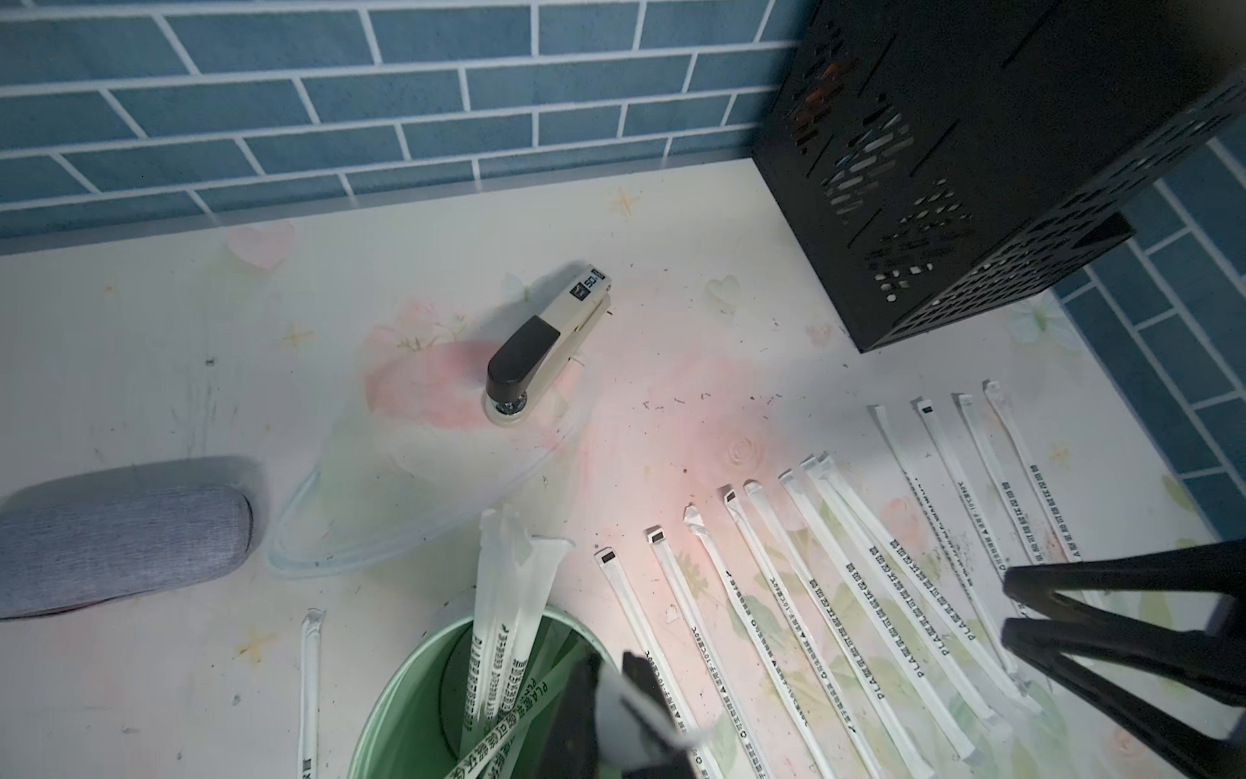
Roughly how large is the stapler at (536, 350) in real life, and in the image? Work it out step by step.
Physical size ≈ 14.8 cm
Opposite edges: (487, 417), (597, 269)
Size in pixels = √((597 − 487)² + (417 − 269)²) = 184 px
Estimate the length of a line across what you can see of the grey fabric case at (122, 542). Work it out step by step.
Physical size ≈ 5.6 cm
Opposite edges: (116, 499), (130, 594)
Size in pixels = √((130 − 116)² + (594 − 499)²) = 96 px
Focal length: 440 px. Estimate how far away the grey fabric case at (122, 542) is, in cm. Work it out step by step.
Depth = focal length × physical size / size in pixels = 440 × 5.6 / 96 = 25.7 cm
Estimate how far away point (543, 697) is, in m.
0.183
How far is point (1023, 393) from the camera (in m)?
0.447
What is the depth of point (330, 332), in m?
0.359
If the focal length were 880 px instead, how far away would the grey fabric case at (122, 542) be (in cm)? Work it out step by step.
Depth = focal length × physical size / size in pixels = 880 × 5.6 / 96 = 51.3 cm
